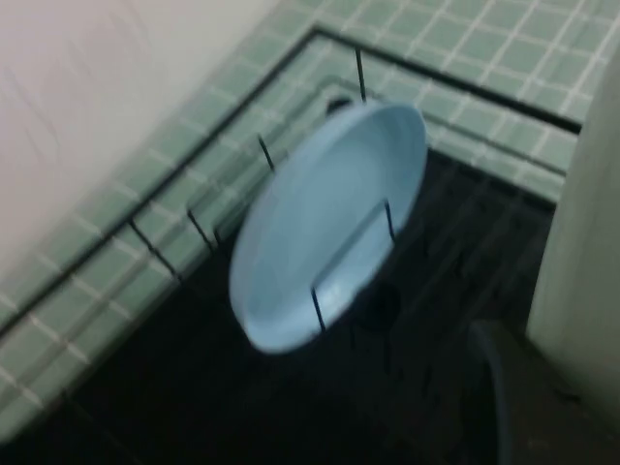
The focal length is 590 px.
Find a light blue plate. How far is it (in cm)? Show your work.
Pixel: (362, 160)
Endpoints: (249, 337), (404, 105)
Apparent size = √((404 − 249)² + (337 − 105)²) = 279 px
Real size ≈ 16.7 cm
Depth = focal length × real size ÷ apparent size = 590 × 16.7 ÷ 279 = 35.3 cm
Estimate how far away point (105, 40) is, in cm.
49.1
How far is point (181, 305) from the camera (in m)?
0.479
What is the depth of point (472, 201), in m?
0.473
